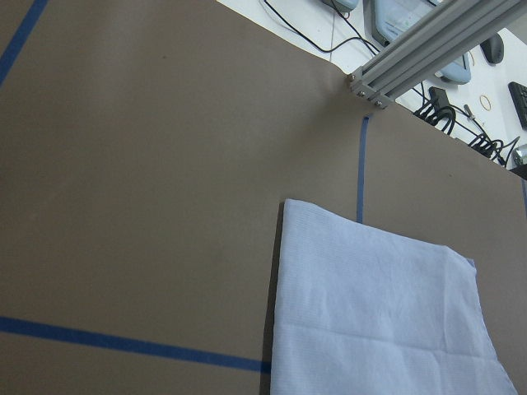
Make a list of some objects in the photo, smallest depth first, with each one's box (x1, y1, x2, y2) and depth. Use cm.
white cloth: [271, 200, 517, 395], 42.0 cm
black cable: [437, 106, 456, 136], 67.9 cm
black computer mouse: [480, 34, 504, 64], 106.3 cm

